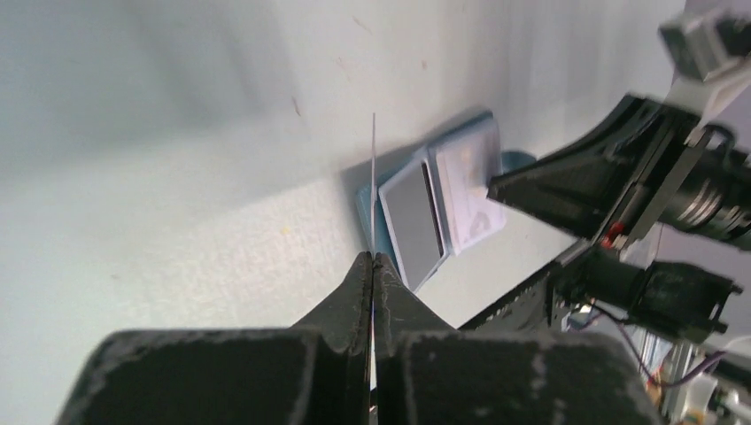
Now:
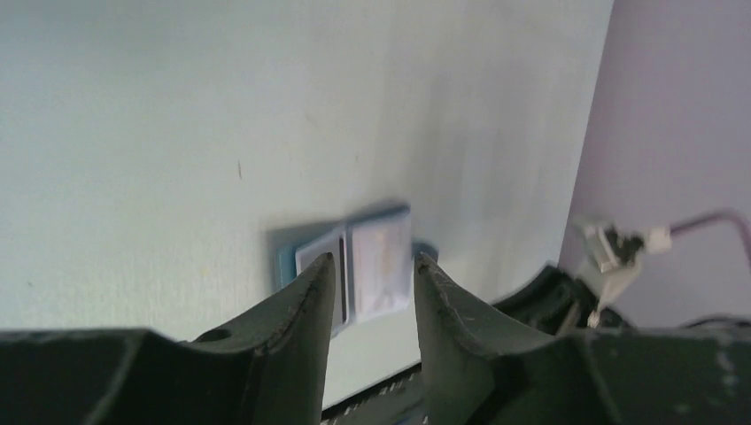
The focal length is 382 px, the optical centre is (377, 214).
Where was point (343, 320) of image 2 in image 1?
[440, 255]
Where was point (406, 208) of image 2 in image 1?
[488, 113]
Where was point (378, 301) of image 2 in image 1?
[474, 225]
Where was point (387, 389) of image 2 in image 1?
[493, 314]
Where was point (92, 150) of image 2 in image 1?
[128, 114]
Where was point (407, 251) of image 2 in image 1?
[497, 162]
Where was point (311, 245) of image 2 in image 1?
[392, 179]
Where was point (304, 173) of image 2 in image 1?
[367, 94]
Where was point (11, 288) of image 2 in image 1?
[99, 284]
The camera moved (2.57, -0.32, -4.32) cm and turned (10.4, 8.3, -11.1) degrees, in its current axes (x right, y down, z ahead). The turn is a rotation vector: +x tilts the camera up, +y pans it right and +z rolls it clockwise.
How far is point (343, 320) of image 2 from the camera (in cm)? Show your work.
Same point in image 1: (440, 255)
Lens distortion: small
Without the rotation = (440, 255) rotated by (-10.4, -8.3, 11.1) degrees = (370, 333)
Disparity in x = 370 - 343 = 27 px
Pixels from centre = 370 - 377 = -7 px
Depth = (focal length * move right - pixels from centre * move ahead) / disparity = (382 * 2.57 - (-7) * (-4.32)) / 27 = (981.74 - 30.24) / 27 = 951.5 / 27 = 35.2 cm
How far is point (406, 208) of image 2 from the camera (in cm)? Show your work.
Same point in image 1: (488, 113)
Lens distortion: small
Without the rotation = (488, 113) rotated by (-10.4, -8.3, 11.1) degrees = (438, 203)
Disparity in x = 438 - 406 = 32 px
Pixels from centre = 438 - 377 = 61 px
Depth = (focal length * move right - pixels from centre * move ahead) / disparity = (382 * 2.57 - 61 * (-4.32)) / 32 = (981.74 - (-263.52)) / 32 = 1245.26 / 32 = 38.9 cm
